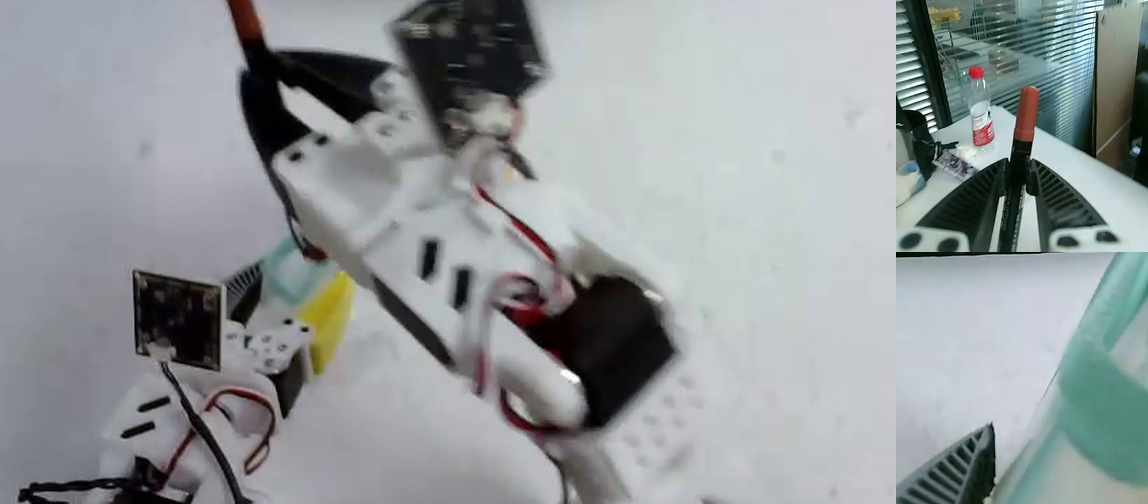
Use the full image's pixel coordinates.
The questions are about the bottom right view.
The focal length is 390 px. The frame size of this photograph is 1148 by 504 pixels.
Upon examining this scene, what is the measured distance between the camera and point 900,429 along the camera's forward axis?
305 millimetres

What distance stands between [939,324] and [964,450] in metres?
0.295

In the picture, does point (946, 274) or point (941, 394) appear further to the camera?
point (946, 274)

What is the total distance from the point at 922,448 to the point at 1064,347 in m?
0.165

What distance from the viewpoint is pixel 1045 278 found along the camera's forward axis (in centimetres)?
46.4

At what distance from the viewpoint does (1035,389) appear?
1.123 ft

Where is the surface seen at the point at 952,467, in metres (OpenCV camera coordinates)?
(-0.018, 0.023, 0.104)

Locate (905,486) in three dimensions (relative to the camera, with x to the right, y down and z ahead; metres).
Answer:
(-0.027, 0.025, 0.094)

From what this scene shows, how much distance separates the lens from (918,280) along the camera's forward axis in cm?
44.0

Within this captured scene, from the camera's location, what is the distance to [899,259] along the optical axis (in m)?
0.465

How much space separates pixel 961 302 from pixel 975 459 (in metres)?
0.330

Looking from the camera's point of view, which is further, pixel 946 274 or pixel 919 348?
pixel 946 274

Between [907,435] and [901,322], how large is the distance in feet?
0.446

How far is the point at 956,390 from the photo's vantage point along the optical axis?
33.5cm

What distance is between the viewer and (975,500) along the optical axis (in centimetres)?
10.4

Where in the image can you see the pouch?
(1143, 424)

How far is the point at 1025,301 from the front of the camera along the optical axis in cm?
42.9

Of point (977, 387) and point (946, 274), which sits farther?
point (946, 274)
